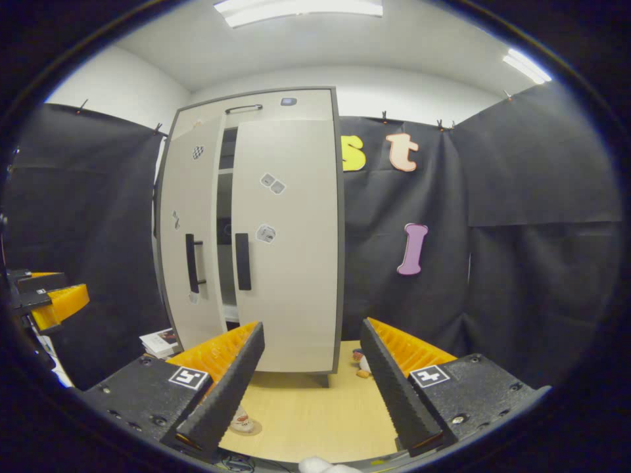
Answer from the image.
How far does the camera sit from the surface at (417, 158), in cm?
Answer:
The depth is 96.8 cm.
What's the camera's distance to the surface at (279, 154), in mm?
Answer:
Estimated at 437 mm.
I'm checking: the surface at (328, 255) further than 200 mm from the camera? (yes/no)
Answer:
Yes
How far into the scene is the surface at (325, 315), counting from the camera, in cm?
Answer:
Around 48.1 cm.
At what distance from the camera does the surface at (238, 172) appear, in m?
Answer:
The camera is 0.421 m from the surface at (238, 172).
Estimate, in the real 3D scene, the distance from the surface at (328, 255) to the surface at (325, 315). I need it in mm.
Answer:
The distance is about 168 mm.
